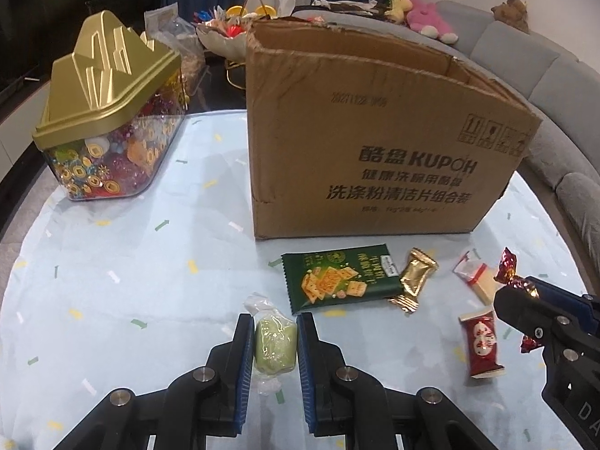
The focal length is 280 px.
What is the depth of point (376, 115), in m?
0.14
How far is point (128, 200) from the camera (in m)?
0.26
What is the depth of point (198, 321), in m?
0.19
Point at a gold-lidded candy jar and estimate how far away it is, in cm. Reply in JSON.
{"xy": [115, 107], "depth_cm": 18.8}
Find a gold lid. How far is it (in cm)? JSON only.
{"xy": [102, 84], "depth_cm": 18.2}
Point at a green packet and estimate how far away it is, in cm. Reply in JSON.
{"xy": [351, 275], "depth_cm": 19.8}
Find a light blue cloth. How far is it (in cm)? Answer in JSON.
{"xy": [97, 267], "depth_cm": 21.0}
